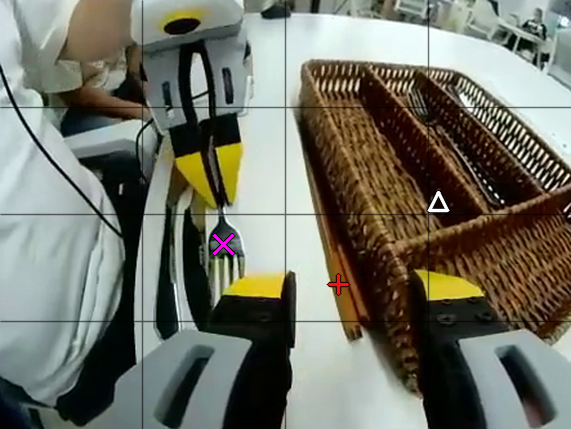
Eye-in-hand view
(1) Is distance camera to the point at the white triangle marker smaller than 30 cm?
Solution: Yes.
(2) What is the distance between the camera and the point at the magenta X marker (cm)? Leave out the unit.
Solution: 19.7
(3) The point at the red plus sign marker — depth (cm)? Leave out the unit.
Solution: 17.2
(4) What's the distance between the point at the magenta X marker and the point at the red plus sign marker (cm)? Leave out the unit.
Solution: 8.5
